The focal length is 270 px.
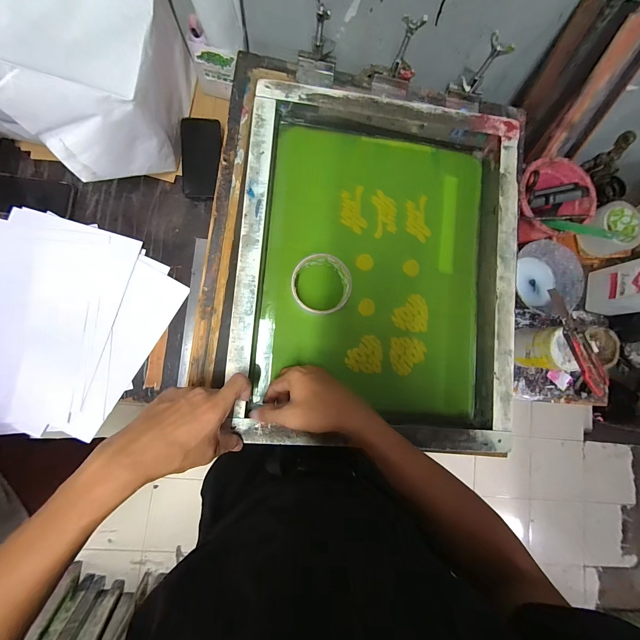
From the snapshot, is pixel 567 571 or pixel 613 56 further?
pixel 567 571

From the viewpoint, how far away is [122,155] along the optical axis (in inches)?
18.02

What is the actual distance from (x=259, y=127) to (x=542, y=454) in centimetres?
190.7

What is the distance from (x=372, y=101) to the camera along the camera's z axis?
406mm

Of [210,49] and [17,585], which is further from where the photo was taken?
[210,49]

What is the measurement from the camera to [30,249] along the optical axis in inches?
19.71

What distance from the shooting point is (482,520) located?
0.279 m

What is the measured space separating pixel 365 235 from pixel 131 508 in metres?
1.524

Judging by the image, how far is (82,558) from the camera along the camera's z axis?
114.2 centimetres

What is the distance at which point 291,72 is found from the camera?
0.440m

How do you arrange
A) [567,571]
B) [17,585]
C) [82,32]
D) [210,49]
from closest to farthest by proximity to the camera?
1. [17,585]
2. [82,32]
3. [210,49]
4. [567,571]

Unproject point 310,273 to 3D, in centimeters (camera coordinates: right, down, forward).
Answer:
(-1.4, -7.1, 41.7)

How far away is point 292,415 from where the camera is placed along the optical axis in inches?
11.99

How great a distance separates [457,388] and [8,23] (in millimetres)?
882

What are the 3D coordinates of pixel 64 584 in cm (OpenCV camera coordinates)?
(-101.5, 104.8, 108.0)

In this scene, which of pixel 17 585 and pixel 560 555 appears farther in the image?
pixel 560 555

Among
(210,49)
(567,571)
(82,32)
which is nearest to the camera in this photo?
(82,32)

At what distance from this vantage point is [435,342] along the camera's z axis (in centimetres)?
43.2

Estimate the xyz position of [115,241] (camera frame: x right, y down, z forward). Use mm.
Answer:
(-397, -151, 528)

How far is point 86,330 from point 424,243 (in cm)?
62.7

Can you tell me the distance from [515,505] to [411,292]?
1.702m

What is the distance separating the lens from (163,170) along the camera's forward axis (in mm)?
537

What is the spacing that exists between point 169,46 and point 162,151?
17.3 cm
